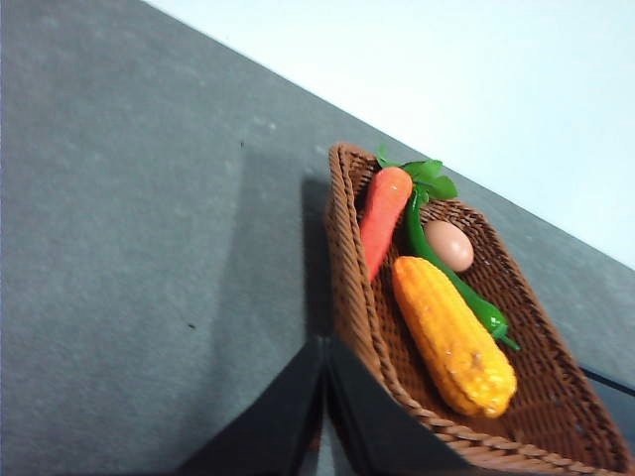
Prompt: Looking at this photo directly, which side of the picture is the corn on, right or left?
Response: Right

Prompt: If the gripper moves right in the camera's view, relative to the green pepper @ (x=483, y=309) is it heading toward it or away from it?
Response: Toward it

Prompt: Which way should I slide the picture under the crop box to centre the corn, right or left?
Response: Left

